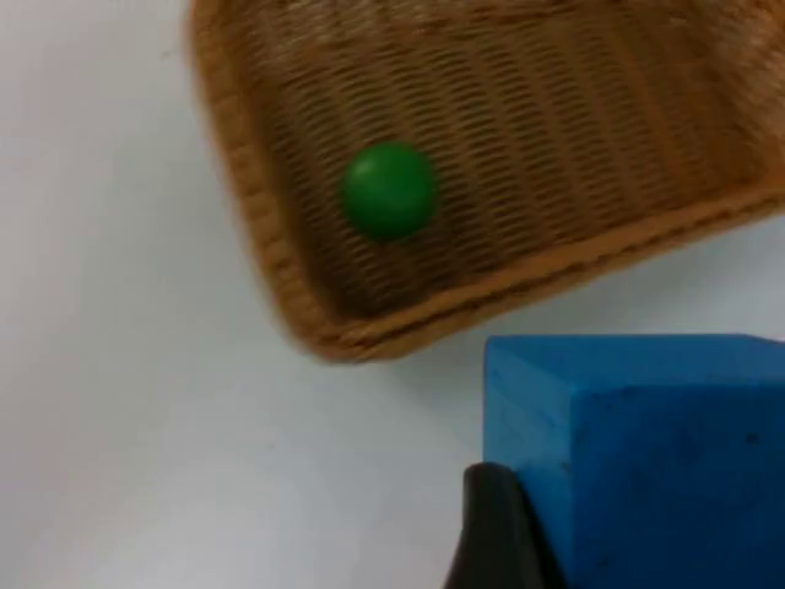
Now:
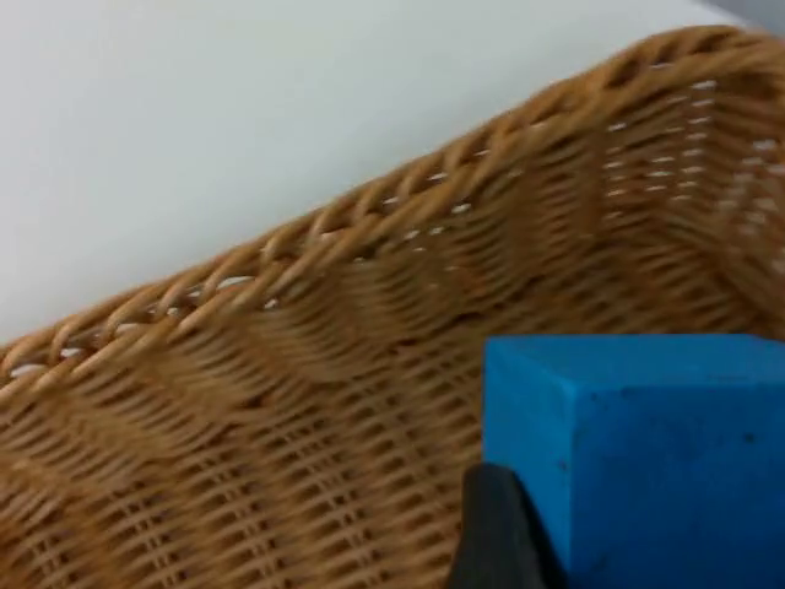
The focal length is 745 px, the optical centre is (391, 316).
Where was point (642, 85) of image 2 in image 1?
out of view
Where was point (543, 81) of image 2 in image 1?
out of view
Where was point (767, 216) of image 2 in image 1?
out of view
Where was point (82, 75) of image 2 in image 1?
out of view
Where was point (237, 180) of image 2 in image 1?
out of view
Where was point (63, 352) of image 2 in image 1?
out of view
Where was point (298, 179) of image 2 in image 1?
out of view
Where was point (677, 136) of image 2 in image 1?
out of view
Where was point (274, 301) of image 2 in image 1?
out of view
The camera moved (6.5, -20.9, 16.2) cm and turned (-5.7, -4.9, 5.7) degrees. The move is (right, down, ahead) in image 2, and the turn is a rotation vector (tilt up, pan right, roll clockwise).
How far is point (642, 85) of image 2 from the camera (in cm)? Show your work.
Same point in image 1: out of view, so can't triangulate
Depth ≈ 18.9 cm
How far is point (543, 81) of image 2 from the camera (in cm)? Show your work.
Same point in image 1: out of view, so can't triangulate
Depth ≈ 25.2 cm
